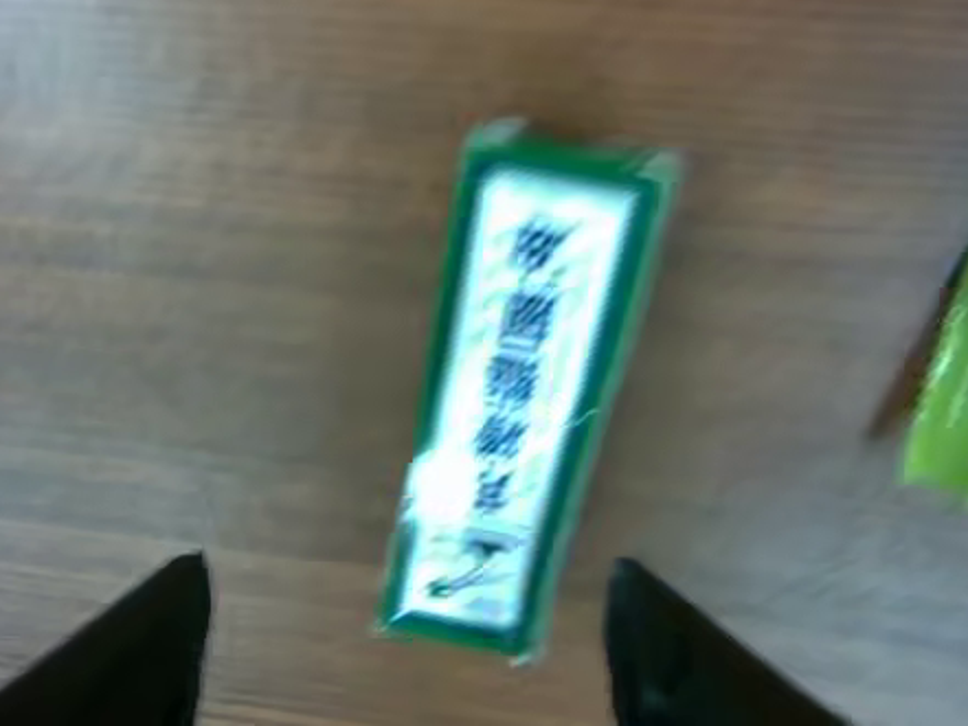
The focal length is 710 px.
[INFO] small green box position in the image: 523,452
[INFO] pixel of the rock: rock not visible
